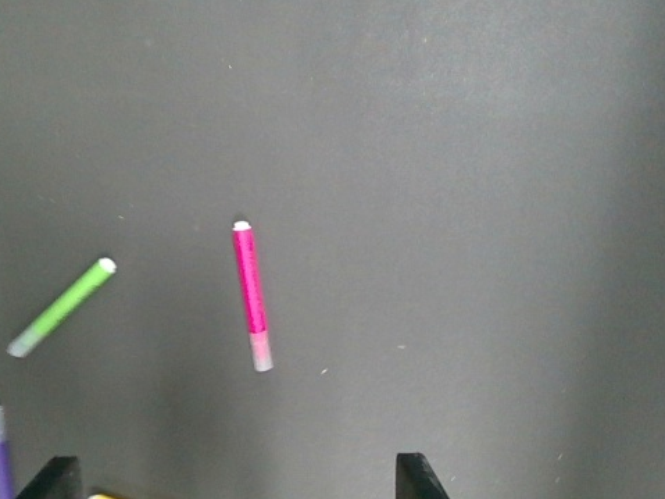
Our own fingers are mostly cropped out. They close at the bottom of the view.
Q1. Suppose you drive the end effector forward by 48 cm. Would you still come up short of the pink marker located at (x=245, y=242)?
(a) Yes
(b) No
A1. b

